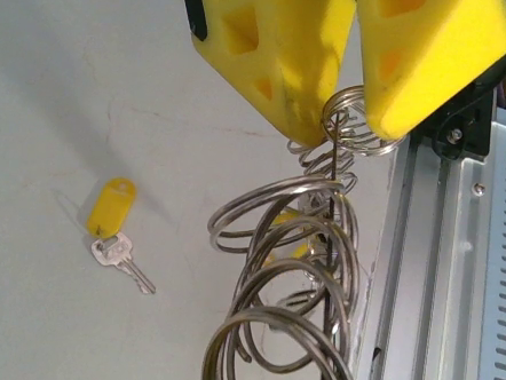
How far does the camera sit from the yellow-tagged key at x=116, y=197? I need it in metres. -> 0.313 metres
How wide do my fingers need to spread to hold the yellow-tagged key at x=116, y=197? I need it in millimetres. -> 22 millimetres
